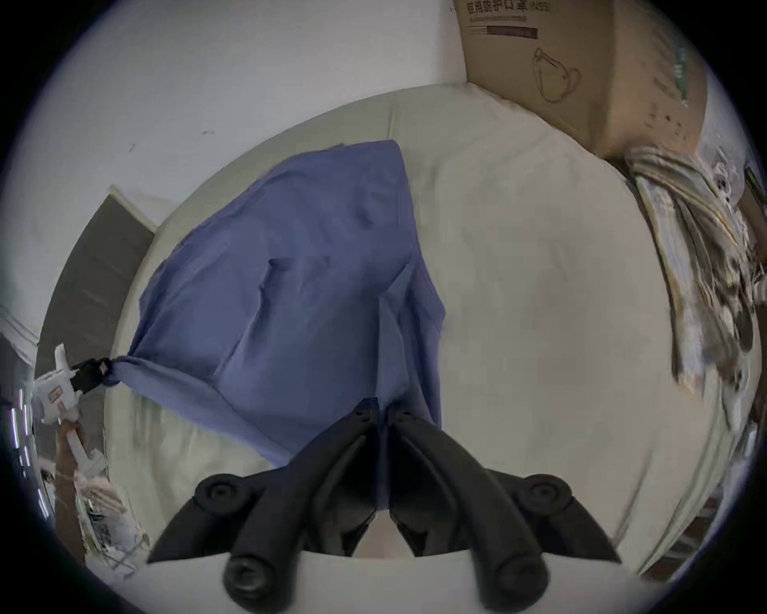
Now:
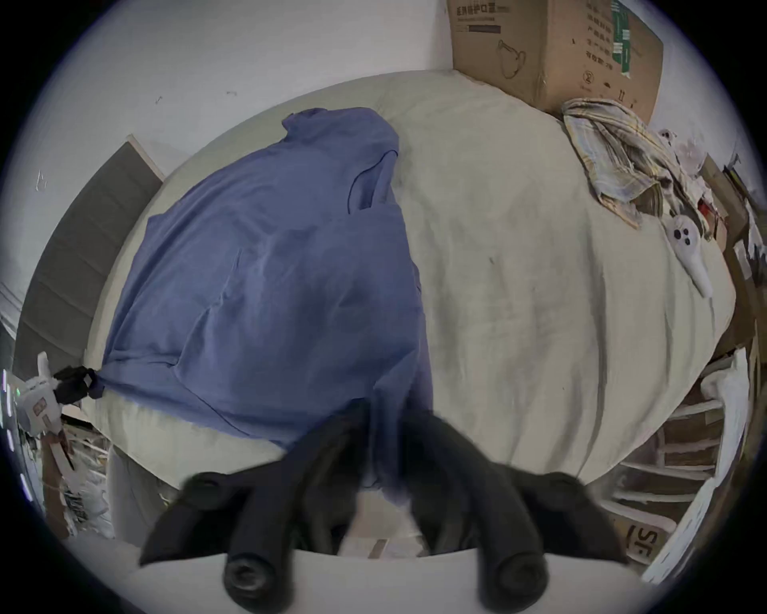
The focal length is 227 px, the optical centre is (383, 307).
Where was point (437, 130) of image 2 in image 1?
[486, 258]
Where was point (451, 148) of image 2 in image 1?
[514, 329]
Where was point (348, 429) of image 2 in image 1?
on the gripper
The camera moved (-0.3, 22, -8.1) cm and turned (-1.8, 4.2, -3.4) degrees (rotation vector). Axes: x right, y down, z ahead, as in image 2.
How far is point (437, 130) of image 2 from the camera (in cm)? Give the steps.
Match in image 1: (486, 258)
Lens distortion: too large to triangulate
Depth ≈ 26.4 cm
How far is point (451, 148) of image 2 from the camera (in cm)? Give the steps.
Match in image 1: (514, 329)
Lens distortion: too large to triangulate
Depth ≈ 23.7 cm
